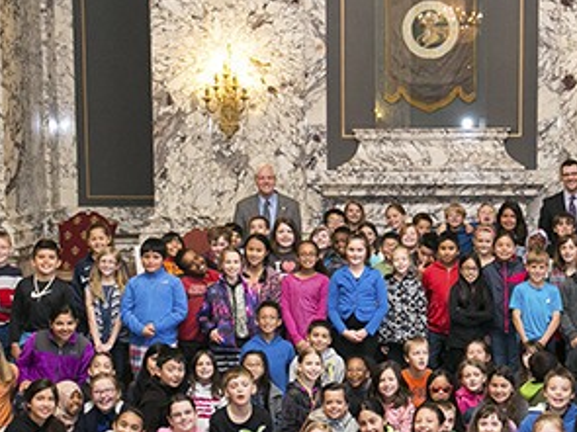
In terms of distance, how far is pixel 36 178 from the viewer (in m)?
14.3

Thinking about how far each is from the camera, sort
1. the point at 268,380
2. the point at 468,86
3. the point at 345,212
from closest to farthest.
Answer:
the point at 268,380 → the point at 345,212 → the point at 468,86

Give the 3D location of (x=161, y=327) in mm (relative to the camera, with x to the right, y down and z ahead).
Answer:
(-929, 819, 9325)

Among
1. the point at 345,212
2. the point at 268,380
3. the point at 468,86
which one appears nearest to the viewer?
the point at 268,380

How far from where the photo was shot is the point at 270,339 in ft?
29.8

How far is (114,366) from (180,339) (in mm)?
618

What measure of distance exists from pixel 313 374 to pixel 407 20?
595cm

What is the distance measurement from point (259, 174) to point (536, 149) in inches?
131

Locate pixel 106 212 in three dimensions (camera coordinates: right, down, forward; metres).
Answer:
(-2.05, -0.04, 14.54)

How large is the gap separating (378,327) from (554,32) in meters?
4.90

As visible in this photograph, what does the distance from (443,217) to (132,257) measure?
3438 millimetres

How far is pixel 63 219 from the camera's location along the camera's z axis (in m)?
14.5

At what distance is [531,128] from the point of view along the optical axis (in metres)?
13.2

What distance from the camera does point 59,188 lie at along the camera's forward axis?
14.6 metres

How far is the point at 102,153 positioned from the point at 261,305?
235 inches

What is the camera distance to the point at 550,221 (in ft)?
35.4

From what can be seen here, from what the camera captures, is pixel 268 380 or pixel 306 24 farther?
pixel 306 24

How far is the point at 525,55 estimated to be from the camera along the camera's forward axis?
43.1 ft

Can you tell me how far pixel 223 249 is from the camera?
10.1 metres

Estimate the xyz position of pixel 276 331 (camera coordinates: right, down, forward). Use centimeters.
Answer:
(-9, 84, 924)

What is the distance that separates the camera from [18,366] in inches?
355

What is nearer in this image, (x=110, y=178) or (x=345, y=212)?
(x=345, y=212)

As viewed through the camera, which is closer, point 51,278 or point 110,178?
point 51,278
